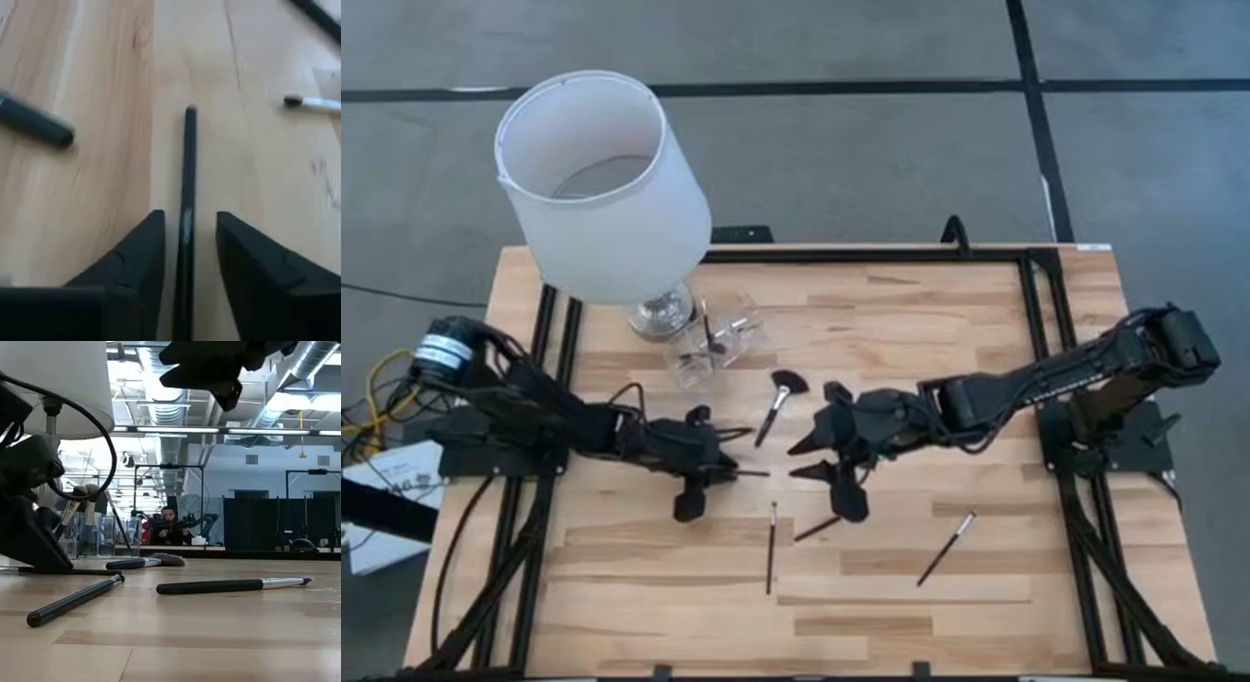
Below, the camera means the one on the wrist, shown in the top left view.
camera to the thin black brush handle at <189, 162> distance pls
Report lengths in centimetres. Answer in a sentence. I'd say 11.3 centimeters.
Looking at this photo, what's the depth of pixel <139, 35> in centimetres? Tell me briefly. Roughly 14.4 centimeters from the viewpoint.
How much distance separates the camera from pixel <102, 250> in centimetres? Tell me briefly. 9.6 centimeters, roughly.
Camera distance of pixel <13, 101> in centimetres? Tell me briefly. 11.3 centimeters.
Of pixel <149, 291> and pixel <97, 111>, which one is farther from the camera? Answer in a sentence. Pixel <97, 111> is deeper.
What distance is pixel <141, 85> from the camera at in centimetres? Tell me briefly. Roughly 13.0 centimeters.
